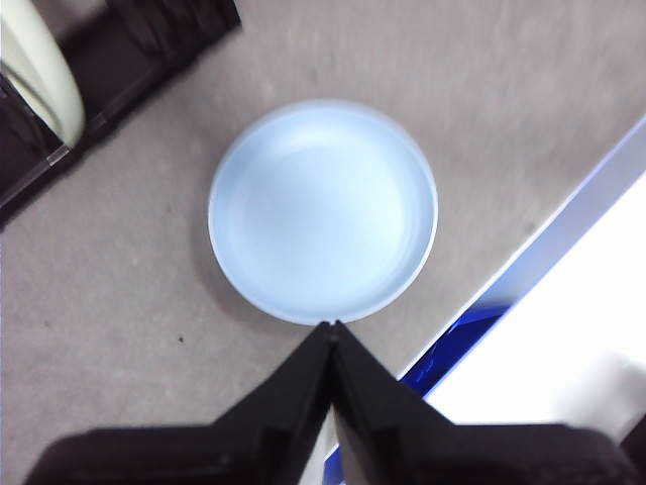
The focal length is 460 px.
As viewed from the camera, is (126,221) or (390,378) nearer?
(390,378)

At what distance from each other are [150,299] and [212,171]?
0.434 feet

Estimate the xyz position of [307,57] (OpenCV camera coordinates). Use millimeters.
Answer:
(-23, -190, 468)

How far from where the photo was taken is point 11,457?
0.380m

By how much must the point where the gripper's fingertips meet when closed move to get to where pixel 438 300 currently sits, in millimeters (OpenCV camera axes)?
(92, 20, 272)

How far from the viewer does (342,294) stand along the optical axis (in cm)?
39.6

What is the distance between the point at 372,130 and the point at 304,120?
0.066 metres

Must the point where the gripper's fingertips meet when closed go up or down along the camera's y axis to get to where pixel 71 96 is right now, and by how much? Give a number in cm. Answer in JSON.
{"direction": "up", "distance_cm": 14.1}

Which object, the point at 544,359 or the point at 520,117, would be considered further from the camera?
the point at 520,117

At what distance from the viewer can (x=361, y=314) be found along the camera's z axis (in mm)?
381

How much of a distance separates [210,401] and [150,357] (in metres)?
0.066

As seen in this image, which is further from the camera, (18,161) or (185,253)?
(18,161)

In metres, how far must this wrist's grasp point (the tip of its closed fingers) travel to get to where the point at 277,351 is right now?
0.281

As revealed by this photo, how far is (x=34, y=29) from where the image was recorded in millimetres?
312

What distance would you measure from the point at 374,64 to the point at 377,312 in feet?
0.815

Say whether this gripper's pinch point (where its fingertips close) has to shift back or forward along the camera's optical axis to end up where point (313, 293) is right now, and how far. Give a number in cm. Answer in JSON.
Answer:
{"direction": "forward", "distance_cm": 27.4}

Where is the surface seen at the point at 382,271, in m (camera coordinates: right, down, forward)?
(0.045, 0.024, 0.399)

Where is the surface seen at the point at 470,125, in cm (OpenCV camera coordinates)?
(13.3, -11.2, 43.7)

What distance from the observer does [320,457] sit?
10.5 cm

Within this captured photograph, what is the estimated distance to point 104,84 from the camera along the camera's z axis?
46.7 centimetres

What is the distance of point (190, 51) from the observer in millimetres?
454

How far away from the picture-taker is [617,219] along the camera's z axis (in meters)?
0.416

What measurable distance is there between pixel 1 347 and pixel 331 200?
321 millimetres

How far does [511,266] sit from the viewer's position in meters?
0.409

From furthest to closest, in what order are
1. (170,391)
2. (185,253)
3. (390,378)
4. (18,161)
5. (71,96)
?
(18,161)
(185,253)
(170,391)
(71,96)
(390,378)

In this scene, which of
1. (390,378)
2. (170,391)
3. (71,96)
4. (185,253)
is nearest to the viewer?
(390,378)

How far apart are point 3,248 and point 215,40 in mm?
286
